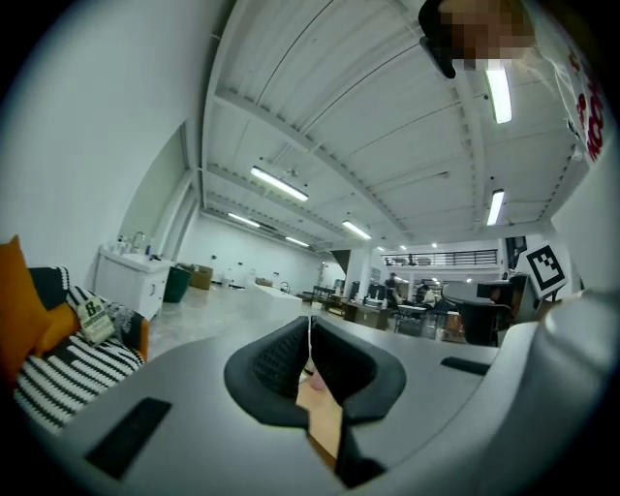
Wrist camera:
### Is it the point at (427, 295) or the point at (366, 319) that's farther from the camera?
point at (427, 295)

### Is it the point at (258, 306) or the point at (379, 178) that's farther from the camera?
point at (258, 306)

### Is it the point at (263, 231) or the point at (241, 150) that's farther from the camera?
point at (263, 231)

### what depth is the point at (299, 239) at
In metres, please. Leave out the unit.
5.55

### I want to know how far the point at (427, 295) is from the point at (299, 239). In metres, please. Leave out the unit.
4.82

